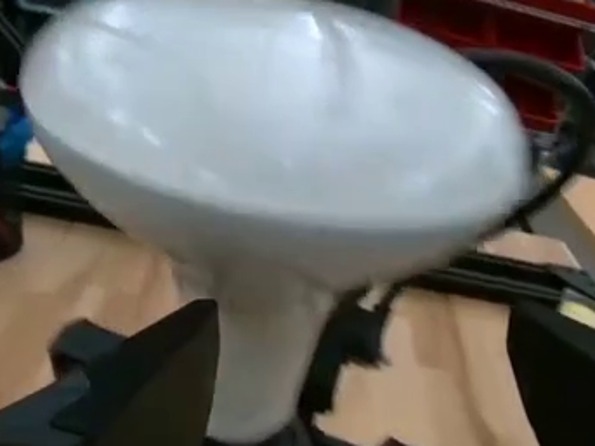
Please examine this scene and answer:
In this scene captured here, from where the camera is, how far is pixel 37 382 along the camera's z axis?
1.309 ft

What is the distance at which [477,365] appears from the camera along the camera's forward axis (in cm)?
50.7

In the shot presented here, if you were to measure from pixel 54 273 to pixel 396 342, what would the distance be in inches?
12.22

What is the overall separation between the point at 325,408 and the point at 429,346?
0.28m

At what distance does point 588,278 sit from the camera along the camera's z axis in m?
0.64

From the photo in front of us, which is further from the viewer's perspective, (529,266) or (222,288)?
(529,266)

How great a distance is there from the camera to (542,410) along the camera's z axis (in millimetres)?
92

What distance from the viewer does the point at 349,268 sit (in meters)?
0.10

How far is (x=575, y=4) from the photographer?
2.74 metres

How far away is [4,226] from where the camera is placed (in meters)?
0.48

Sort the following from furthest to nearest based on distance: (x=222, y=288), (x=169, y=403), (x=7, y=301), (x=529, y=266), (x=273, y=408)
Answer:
1. (x=529, y=266)
2. (x=7, y=301)
3. (x=273, y=408)
4. (x=222, y=288)
5. (x=169, y=403)

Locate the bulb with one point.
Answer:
[273, 136]

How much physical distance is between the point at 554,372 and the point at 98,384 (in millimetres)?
68

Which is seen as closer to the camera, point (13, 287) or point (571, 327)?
point (571, 327)

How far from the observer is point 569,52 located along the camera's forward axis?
113.78 inches

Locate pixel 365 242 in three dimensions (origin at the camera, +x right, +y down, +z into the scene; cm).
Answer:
(1.2, 0.3, 10.0)

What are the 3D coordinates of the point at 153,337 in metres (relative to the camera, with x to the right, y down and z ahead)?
(-0.022, 0.017, 0.085)

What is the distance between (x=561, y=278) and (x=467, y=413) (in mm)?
257
